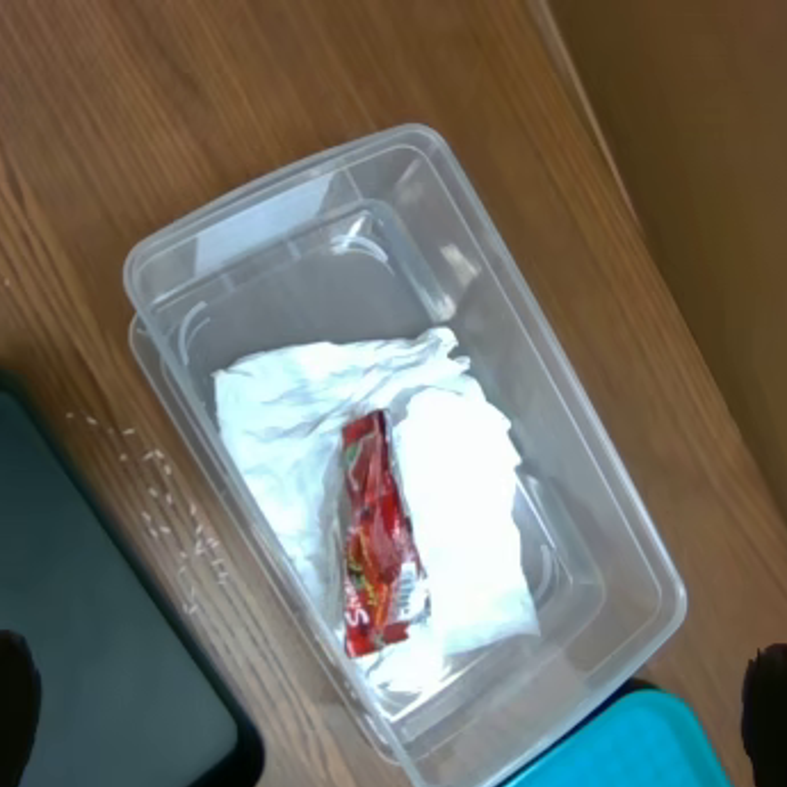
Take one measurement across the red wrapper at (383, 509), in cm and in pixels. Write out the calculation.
Real size ≈ 13.0 cm
Edges: (381, 413), (387, 644)
Apparent size = √((387 - 381)² + (644 - 413)²) = 231 px
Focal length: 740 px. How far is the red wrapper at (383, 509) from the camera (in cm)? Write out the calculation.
Distance = focal length × real size / apparent size = 740 × 13.0 / 231 = 41.6 cm
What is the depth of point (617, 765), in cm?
50.6
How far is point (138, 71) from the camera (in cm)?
44.8
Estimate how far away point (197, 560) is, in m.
0.432
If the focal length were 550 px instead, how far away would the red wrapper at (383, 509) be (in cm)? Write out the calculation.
Distance = focal length × real size / apparent size = 550 × 13.0 / 231 = 31.0 cm
